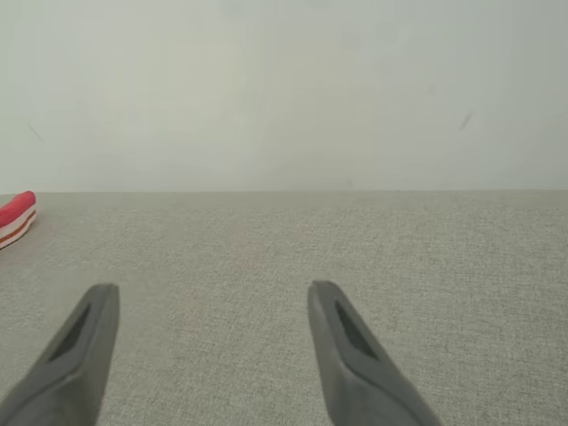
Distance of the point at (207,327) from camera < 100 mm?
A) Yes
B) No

B) No

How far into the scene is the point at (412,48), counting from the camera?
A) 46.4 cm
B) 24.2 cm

A) 46.4 cm

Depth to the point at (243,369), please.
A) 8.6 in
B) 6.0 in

A) 8.6 in

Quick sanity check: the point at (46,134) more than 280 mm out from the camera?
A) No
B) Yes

B) Yes

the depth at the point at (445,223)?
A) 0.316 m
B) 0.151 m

A) 0.316 m

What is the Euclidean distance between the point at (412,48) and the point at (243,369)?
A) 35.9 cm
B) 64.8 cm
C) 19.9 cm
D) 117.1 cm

A) 35.9 cm

